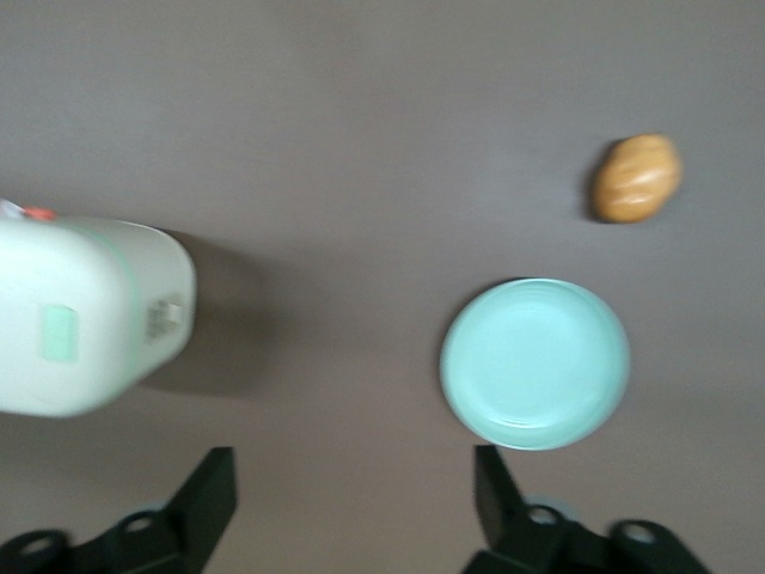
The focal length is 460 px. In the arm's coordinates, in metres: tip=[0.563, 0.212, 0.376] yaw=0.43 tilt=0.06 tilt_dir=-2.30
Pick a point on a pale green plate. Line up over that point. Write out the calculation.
Pale green plate: pixel (534, 362)
Spot straight below the gripper: (398, 284)
Error right in the picture ≈ 0.153 m
Error up in the picture ≈ -0.091 m
Picture right, in the arm's axes = (cos(yaw), sin(yaw)) = (cos(0.43), sin(0.43)) = (0.909, 0.417)
Picture up, in the arm's axes = (-sin(yaw), cos(yaw)) = (-0.417, 0.909)
Move = error right * picture right + error up * picture up = 0.153 * (0.909, 0.417) + (-0.091) * (-0.417, 0.909) = (0.177, -0.019) m
Target = tip + move = (0.563, 0.212) + (0.177, -0.019) = (0.740, 0.193) m
Length of the move = sqrt(0.177^2 + (-0.019)^2) = 0.178 m
Already lined up (within 0.02 m)? 0.178 >= 0.02, so no
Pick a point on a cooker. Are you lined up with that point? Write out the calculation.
Cooker: pixel (84, 317)
Spot straight below the gripper: (398, 284)
Error right in the picture ≈ -0.239 m
Error up in the picture ≈ 0.005 m (measured parallel to the ground, though from here the point appears below the landing spot)
Picture right, in the arm's axes = (cos(yaw), sin(yaw)) = (cos(0.43), sin(0.43)) = (0.909, 0.417)
Picture up, in the arm's axes = (-sin(yaw), cos(yaw)) = (-0.417, 0.909)
Move = error right * picture right + error up * picture up = -0.239 * (0.909, 0.417) + 0.005 * (-0.417, 0.909) = (-0.219, -0.095) m
Target = tip + move = (0.563, 0.212) + (-0.219, -0.095) = (0.344, 0.117) m
Length of the move = sqrt((-0.219)^2 + (-0.095)^2) = 0.239 m
Lined up (within 0.02 m)? 0.239 >= 0.02, so no
